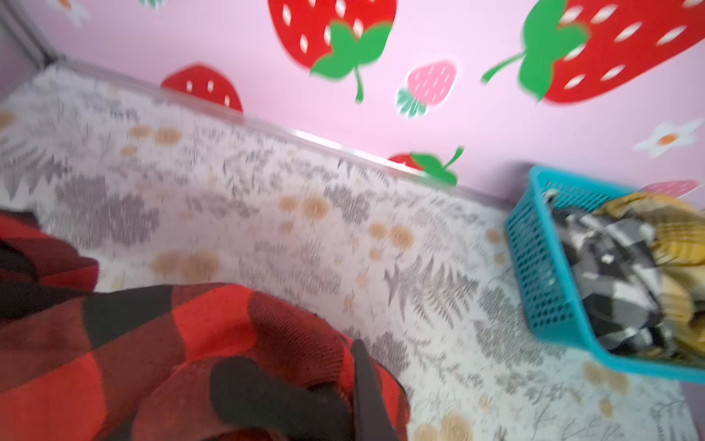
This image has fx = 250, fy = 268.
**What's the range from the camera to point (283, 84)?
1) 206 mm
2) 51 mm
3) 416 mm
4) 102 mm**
3) 416 mm

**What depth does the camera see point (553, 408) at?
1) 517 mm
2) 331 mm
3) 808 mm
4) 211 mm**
2) 331 mm

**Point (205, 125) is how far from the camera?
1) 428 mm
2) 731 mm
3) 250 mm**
1) 428 mm

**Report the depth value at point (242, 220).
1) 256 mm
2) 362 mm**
2) 362 mm

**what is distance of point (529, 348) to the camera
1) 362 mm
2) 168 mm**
1) 362 mm

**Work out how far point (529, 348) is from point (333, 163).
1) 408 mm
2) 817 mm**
1) 408 mm

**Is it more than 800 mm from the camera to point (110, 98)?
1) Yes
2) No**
2) No

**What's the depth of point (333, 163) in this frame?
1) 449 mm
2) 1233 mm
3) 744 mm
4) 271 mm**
1) 449 mm

